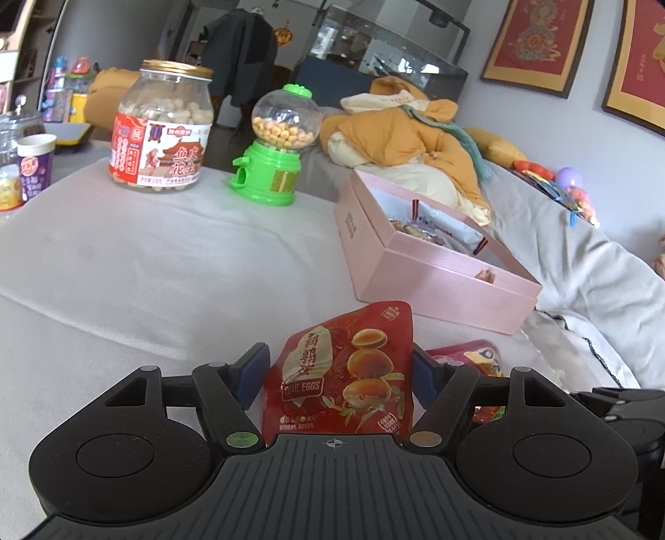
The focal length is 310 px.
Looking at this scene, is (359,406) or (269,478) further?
(359,406)

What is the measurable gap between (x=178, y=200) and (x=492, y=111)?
1739mm

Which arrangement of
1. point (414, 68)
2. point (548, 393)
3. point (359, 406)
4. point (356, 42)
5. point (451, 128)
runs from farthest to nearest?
point (414, 68) > point (356, 42) > point (451, 128) > point (359, 406) > point (548, 393)

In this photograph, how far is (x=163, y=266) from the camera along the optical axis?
19.4 cm

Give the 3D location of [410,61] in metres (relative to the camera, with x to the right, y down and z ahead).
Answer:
(0.472, -1.301, 1.538)

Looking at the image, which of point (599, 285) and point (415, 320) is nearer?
point (415, 320)

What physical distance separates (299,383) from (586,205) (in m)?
1.118

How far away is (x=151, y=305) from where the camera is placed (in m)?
0.161

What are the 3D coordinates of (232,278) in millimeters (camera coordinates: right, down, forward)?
(-71, 4, 214)

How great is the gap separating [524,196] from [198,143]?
1.098m

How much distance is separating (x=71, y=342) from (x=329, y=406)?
134mm

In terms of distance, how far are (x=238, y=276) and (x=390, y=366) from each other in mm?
140

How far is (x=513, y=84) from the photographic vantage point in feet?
4.070

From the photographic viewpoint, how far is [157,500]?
3.8 centimetres

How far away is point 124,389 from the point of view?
73mm

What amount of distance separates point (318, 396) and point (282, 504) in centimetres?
7.6

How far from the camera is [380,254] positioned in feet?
0.760

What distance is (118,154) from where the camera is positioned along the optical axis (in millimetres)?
246

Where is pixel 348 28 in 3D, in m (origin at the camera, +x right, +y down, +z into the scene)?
(0.084, -1.360, 1.327)

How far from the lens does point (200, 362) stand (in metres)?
0.146

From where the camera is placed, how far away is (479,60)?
58.44 inches

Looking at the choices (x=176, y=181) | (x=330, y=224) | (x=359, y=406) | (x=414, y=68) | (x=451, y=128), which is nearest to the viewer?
(x=359, y=406)

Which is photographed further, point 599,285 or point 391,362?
point 599,285
